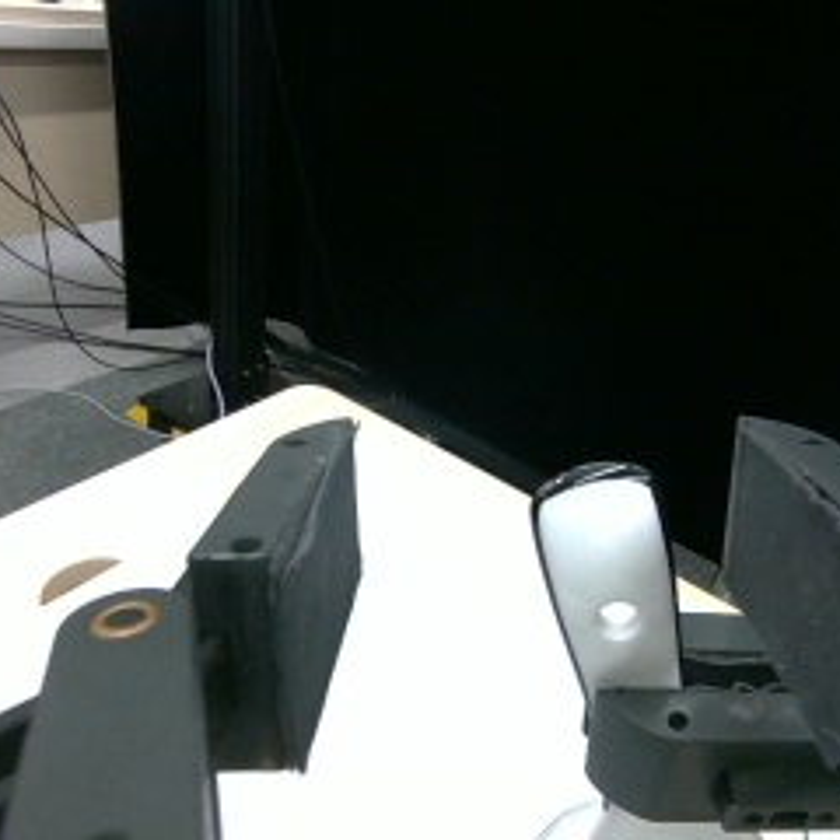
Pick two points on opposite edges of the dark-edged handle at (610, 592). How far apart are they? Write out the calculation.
Physical size ~ 1.7 cm
Edge pixels: (558, 606), (673, 577)
Apparent size = sqrt((673 - 558)**2 + (606 - 577)**2) = 119 px
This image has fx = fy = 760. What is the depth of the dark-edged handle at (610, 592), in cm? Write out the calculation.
Depth = focal length * physical size / apparent size = 760 * 1.7 / 119 = 10.9 cm
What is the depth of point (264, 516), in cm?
7.9
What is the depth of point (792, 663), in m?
0.103
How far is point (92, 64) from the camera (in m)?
1.465
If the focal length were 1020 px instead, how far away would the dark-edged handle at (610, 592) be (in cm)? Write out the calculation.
Depth = focal length * physical size / apparent size = 1020 * 1.7 / 119 = 14.6 cm
